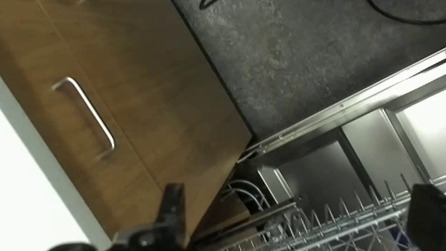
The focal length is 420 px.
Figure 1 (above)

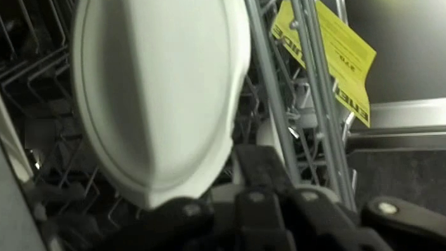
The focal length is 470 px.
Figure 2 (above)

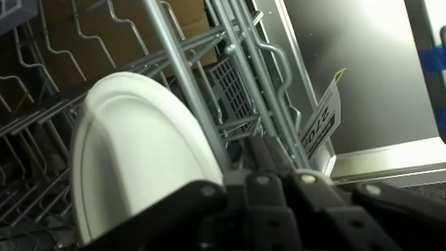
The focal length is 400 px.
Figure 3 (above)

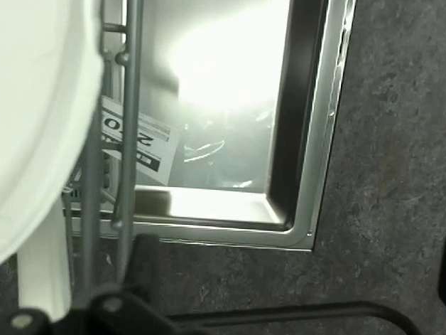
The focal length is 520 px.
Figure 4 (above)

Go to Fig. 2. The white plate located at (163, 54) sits 28.8 centimeters from the camera.
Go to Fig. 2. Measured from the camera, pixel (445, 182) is 98.1 centimeters away.
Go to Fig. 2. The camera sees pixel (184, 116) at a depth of 29.2 centimeters.
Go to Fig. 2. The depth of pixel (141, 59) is 29.5 centimeters.
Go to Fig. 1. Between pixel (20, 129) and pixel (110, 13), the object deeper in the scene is pixel (110, 13).
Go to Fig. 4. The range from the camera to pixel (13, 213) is 12.6 centimeters.
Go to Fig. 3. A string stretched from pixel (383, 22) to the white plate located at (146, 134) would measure 52.3 centimeters.
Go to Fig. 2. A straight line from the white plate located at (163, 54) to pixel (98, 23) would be 5.7 centimeters long.
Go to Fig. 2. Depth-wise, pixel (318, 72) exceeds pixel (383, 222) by 24.3 centimeters.
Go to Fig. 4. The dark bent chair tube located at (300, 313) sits 101.3 centimeters from the camera.
